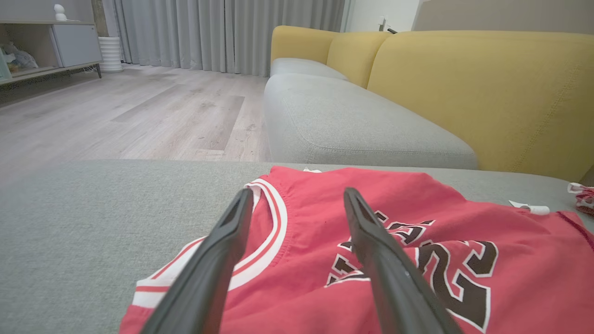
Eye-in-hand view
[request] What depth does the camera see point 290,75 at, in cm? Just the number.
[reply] 128
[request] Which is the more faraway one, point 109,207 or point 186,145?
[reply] point 186,145
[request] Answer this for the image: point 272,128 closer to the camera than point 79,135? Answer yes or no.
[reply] Yes
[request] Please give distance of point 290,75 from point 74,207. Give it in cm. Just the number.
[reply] 123
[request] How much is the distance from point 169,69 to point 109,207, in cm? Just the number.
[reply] 340
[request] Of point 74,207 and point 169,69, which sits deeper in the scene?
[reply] point 169,69
